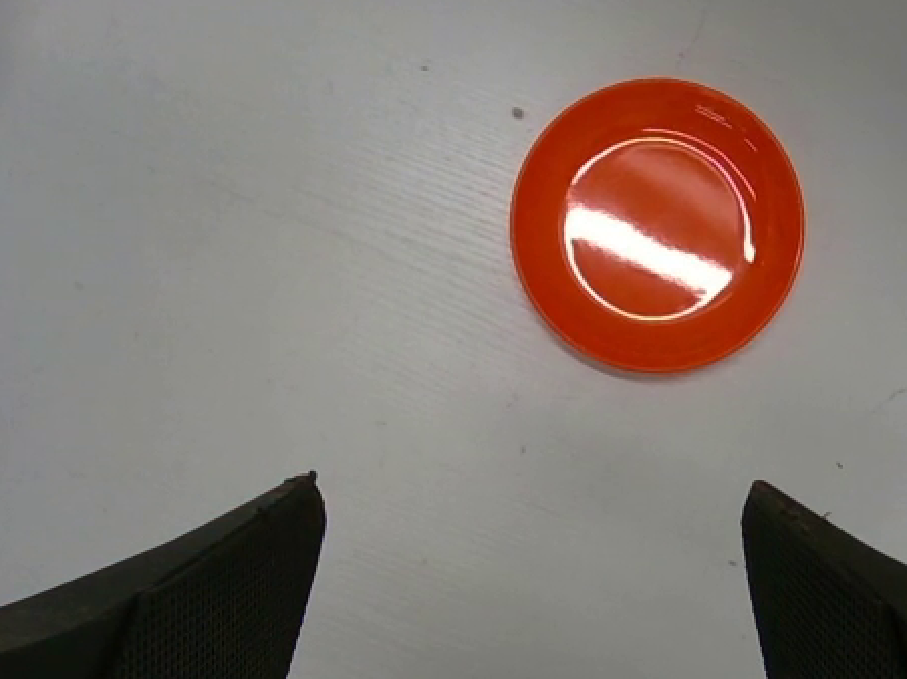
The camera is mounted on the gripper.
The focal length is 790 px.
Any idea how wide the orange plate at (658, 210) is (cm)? About 15.3cm.
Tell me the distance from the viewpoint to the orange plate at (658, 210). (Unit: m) Somewhere near 0.417m.
